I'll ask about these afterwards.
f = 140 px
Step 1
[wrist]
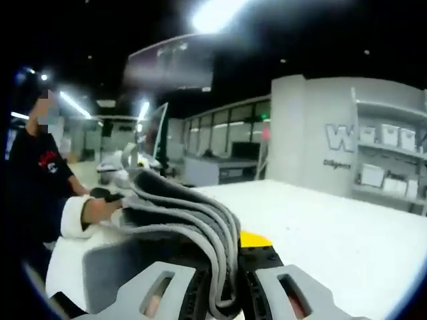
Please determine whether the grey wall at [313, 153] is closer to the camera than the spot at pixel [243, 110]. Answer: Yes.
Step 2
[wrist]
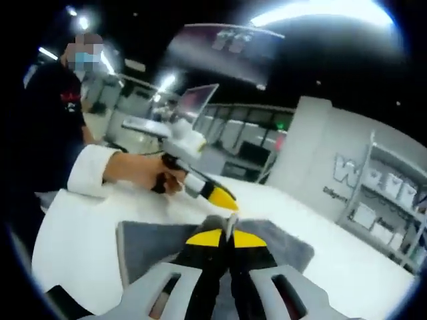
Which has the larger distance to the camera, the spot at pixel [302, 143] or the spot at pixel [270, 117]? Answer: My answer is the spot at pixel [270, 117].
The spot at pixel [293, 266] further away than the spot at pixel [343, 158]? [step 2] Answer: No.
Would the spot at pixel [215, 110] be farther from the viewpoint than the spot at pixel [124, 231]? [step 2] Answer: Yes.
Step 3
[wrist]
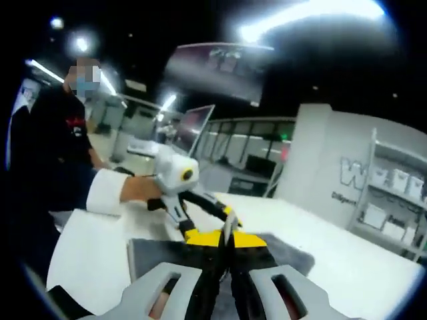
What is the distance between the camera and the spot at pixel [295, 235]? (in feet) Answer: Somewhere near 1.4 ft.
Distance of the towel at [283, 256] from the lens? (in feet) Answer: Maybe 0.8 ft.
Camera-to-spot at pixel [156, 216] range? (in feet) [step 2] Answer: It's 0.8 ft away.
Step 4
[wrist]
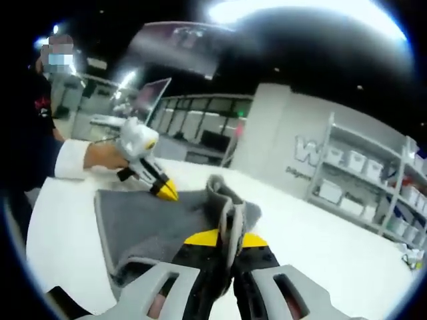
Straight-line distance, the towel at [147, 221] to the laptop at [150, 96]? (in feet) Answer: Roughly 2.0 ft.
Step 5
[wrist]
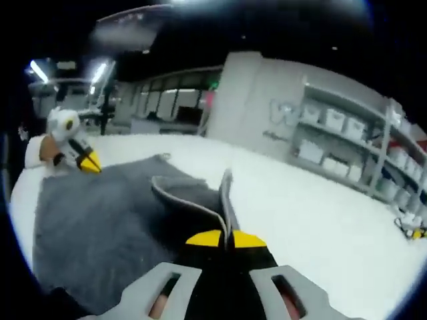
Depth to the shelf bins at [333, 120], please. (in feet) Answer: 4.4 ft, roughly.
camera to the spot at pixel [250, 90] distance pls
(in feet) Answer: I'd say 7.6 ft.
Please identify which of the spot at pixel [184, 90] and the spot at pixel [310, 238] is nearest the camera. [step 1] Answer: The spot at pixel [310, 238] is nearer the lens.
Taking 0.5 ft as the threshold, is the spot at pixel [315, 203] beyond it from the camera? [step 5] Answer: Yes.
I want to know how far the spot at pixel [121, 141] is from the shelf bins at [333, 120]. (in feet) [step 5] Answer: Around 7.0 ft.
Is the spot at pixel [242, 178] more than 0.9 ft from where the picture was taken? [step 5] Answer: Yes.
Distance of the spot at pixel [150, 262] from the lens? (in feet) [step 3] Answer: It's 0.5 ft away.
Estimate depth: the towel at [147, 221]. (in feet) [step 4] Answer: I'd say 0.6 ft.
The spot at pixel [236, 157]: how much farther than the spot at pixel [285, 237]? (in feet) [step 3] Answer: That's about 14.3 ft.
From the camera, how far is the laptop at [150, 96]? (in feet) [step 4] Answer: Approximately 1.8 ft.
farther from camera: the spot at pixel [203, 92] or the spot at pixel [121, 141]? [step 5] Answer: The spot at pixel [203, 92].
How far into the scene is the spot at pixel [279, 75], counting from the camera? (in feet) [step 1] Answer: That's 7.8 ft.
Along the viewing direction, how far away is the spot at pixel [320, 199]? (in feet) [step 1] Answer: Estimated at 2.0 ft.
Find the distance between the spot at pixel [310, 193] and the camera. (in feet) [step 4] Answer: Its depth is about 5.7 ft.
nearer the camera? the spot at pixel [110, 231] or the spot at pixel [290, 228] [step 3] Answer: It looks like the spot at pixel [110, 231] is nearer.
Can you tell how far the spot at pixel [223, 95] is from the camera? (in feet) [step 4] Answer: Around 13.0 ft.
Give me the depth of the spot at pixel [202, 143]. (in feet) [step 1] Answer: Estimated at 18.3 ft.
